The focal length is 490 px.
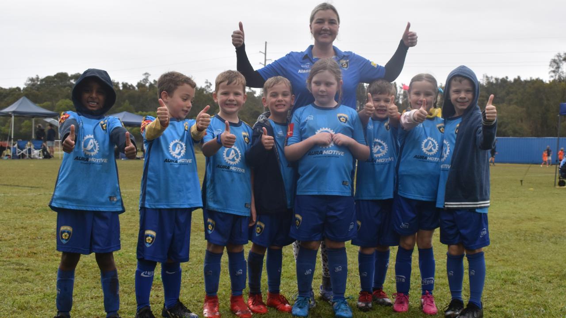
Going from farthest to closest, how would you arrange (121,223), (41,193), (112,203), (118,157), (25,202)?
(118,157)
(41,193)
(25,202)
(121,223)
(112,203)

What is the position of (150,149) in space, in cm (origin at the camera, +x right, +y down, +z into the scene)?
(-101, -7, 372)

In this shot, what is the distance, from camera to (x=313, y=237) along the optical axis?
3.86 metres

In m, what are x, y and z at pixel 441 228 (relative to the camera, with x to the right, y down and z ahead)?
(1.32, 0.58, 4.06)

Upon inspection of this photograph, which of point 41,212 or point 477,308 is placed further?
point 41,212

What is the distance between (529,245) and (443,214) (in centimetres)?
370

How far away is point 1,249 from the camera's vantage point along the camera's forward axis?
18.5 feet

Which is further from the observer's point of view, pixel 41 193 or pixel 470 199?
pixel 41 193

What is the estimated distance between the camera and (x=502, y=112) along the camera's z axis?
5750 cm

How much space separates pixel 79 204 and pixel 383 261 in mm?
2592

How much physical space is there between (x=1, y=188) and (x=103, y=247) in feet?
32.9

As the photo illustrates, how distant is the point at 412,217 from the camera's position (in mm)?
4105

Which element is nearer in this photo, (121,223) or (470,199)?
(470,199)

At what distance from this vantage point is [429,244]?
417 centimetres

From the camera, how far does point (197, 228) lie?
779 cm

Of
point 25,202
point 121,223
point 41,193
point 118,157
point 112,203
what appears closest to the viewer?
point 112,203

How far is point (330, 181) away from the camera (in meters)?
3.84

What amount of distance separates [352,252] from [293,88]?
2.75 meters

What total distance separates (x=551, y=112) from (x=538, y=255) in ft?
181

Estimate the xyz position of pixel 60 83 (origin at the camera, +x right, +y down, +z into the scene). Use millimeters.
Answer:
(-33701, -11502, 74000)

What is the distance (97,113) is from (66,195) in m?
0.68

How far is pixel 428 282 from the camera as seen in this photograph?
163 inches

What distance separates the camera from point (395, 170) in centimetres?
427
